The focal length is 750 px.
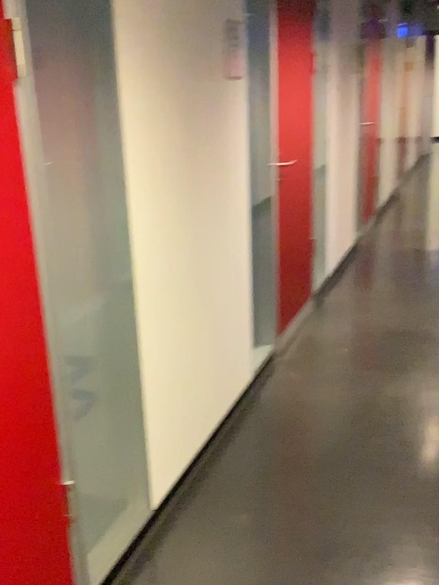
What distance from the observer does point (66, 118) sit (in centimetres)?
210

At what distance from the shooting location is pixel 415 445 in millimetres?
3110

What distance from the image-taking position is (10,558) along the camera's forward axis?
178cm

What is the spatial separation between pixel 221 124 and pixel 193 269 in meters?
0.70

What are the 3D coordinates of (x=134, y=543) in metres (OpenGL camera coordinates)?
(-0.29, -0.84, -2.45)

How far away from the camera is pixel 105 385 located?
7.65ft

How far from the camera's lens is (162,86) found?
255cm

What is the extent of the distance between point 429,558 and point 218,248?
1.52m

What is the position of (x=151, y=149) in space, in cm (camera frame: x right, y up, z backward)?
(-22, 47, -249)

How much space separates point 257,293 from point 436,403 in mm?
1109

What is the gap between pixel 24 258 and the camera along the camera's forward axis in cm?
180

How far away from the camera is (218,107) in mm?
3172

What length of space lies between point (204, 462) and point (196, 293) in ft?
2.27

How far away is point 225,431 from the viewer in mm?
3306

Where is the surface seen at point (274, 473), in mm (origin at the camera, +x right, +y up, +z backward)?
(219, -718, -2935)

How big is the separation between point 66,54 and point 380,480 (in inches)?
74.2

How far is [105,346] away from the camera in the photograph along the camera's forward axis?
2.35 metres
